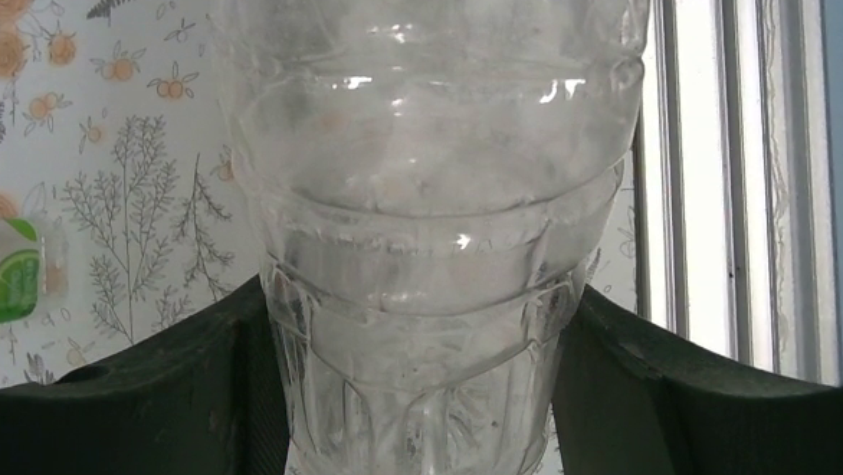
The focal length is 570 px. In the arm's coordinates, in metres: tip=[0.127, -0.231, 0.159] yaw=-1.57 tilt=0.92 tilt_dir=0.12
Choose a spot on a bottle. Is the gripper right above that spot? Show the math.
Bottle: pixel (13, 258)
Spot straight below the gripper: (420, 269)
Error right in the picture ~ -0.235 m
Error up in the picture ~ -0.006 m
Picture right, in the arm's axes = (cos(yaw), sin(yaw)) = (cos(-1.57), sin(-1.57)) = (0.001, -1.000)
Picture up, in the arm's axes = (-sin(yaw), cos(yaw)) = (1.000, 0.001)
Move = error right * picture right + error up * picture up = -0.235 * (0.001, -1.000) + (-0.006) * (1.000, 0.001) = (-0.006, 0.235) m
New position = tip + move = (0.127, -0.231) + (-0.006, 0.235) = (0.121, 0.004) m
Distance to move = sqrt((-0.006)**2 + 0.235**2) = 0.235 m
Lined up (within 0.02 m)? 0.235 >= 0.02, so no
